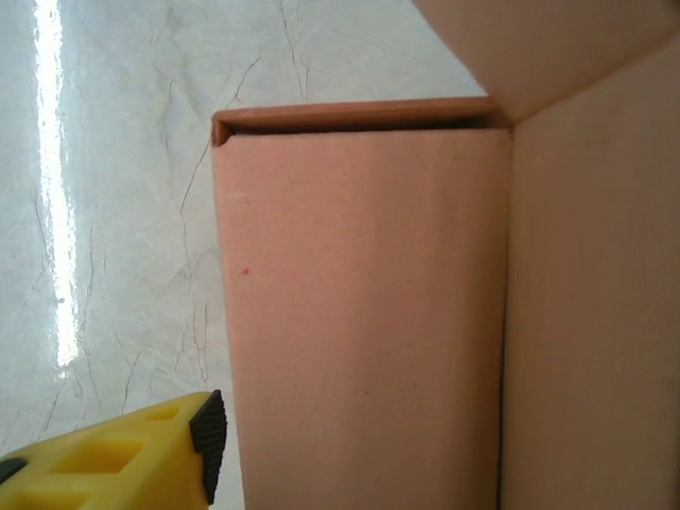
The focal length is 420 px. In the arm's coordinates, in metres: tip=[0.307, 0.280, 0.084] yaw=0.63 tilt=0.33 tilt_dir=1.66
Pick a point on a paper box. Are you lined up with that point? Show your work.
Paper box: pixel (376, 220)
Going straight down, the gripper lands at: (308, 315)
Offset right in the image ~ 0.003 m
Offset up in the image ~ 0.045 m
Image right, in the arm's axes = (cos(yaw), sin(yaw)) = (cos(0.63), sin(0.63)) = (0.808, 0.589)
Image up, in the arm's axes = (-sin(yaw), cos(yaw)) = (-0.589, 0.808)
Move = offset right * image right + offset up * image up = 0.003 * (0.808, 0.589) + 0.045 * (-0.589, 0.808) = (-0.024, 0.038) m
New position = tip + move = (0.307, 0.280) + (-0.024, 0.038) = (0.283, 0.318) m
Length of the move = sqrt((-0.024)**2 + 0.038**2) = 0.045 m
Lined up (within 0.02 m)? 0.045 >= 0.02, so no
